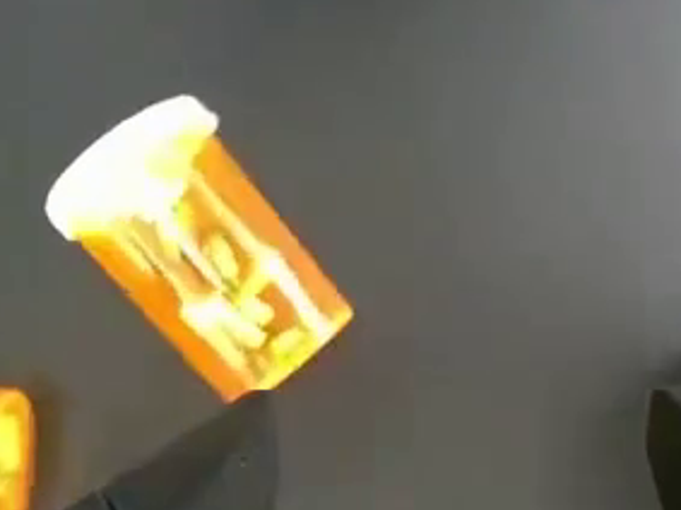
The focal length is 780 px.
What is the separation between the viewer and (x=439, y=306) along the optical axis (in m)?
0.225

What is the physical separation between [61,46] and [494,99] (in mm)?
125

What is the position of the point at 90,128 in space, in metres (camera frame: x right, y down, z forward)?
(-0.068, -0.034, 0.226)

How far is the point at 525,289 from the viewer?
0.228 meters

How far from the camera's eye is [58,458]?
210 mm

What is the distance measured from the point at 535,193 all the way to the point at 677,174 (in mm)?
47

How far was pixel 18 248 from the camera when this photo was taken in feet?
0.718

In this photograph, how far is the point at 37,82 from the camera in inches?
8.94

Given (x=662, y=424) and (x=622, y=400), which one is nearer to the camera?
(x=662, y=424)

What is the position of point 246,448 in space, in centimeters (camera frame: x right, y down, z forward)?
(-1.0, 2.2, 8.9)

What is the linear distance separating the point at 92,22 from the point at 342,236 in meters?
0.092

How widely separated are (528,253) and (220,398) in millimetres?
98

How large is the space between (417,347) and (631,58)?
0.376 ft

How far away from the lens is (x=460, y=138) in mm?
234

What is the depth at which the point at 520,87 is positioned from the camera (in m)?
0.239

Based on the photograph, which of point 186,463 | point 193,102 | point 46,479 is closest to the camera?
point 186,463

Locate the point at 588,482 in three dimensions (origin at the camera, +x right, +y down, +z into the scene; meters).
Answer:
(0.072, 0.066, 0.219)

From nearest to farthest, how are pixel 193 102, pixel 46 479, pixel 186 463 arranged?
pixel 186 463, pixel 46 479, pixel 193 102

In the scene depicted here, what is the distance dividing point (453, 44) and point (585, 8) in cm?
4.5

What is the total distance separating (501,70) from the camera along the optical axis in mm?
239

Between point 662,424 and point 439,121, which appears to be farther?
point 439,121

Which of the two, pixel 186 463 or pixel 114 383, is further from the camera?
pixel 114 383

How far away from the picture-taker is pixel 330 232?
226 millimetres
